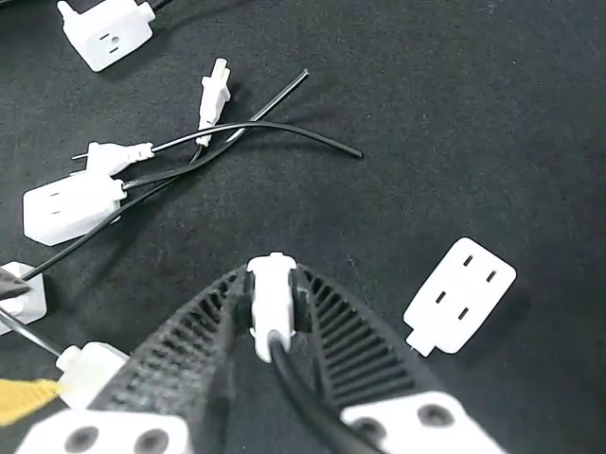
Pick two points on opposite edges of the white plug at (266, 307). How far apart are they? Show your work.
Physical span ≈ 1.2 cm
Opposite edges: (251, 307), (294, 307)
Span in pixels = 294 - 251 = 43 px
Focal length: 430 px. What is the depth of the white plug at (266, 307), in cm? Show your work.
Depth = focal length · physical span / span in pixels = 430 · 1.2 / 43 = 12.0 cm
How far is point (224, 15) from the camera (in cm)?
30.5
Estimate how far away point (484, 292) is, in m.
0.19
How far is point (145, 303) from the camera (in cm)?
23.4
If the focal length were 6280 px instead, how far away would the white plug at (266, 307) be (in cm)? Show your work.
Depth = focal length · physical span / span in pixels = 6280 · 1.2 / 43 = 175.3 cm
